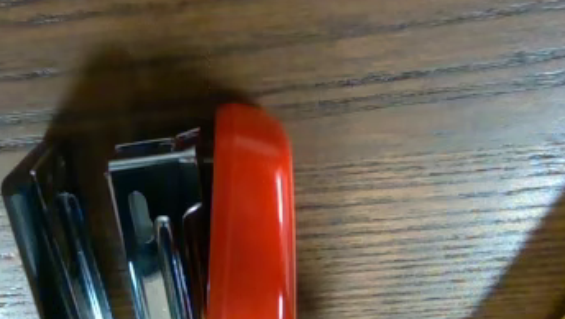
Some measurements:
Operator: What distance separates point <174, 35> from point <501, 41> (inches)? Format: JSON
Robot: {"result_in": 2}
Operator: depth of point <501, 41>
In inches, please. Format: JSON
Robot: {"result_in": 3}
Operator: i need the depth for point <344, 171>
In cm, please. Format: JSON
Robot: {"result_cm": 9}
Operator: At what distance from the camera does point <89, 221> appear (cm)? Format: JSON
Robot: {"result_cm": 9}
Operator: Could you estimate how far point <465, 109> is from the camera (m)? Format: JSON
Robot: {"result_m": 0.09}
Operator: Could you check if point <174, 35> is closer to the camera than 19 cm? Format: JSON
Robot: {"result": true}
